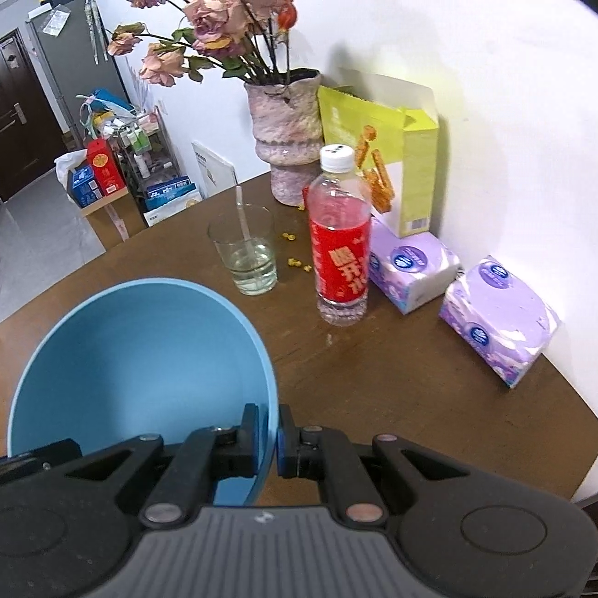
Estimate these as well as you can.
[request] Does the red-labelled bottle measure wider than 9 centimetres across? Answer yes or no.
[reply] No
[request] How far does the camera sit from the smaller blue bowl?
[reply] 19.2 centimetres
